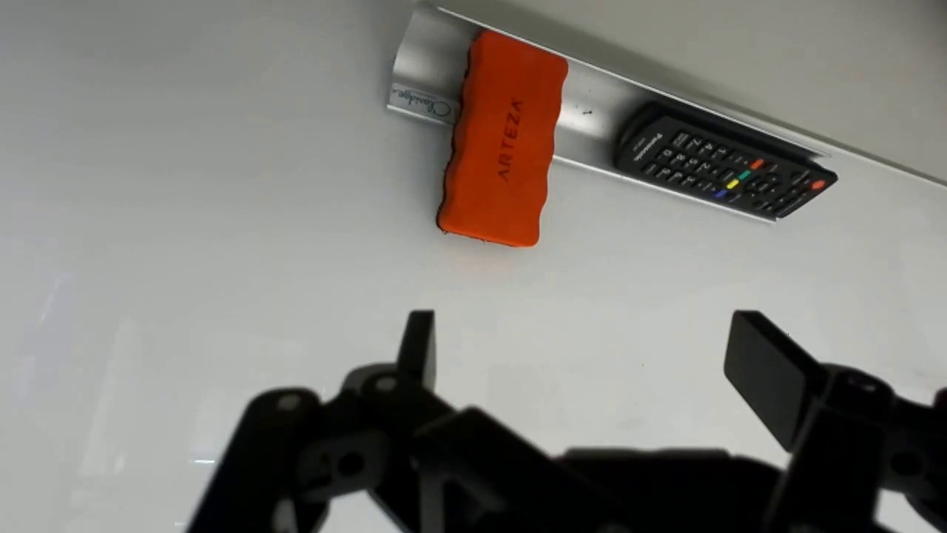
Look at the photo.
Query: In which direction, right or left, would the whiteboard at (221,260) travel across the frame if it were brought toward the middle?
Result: right
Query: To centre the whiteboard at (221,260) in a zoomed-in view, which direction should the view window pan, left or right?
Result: left
